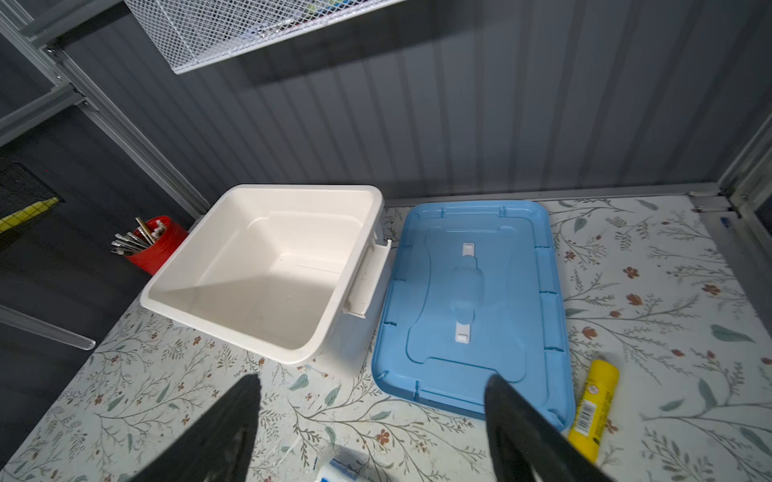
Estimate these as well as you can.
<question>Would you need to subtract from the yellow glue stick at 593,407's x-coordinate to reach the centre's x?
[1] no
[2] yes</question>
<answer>[2]</answer>
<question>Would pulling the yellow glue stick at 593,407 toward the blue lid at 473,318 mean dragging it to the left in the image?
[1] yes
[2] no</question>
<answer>[1]</answer>
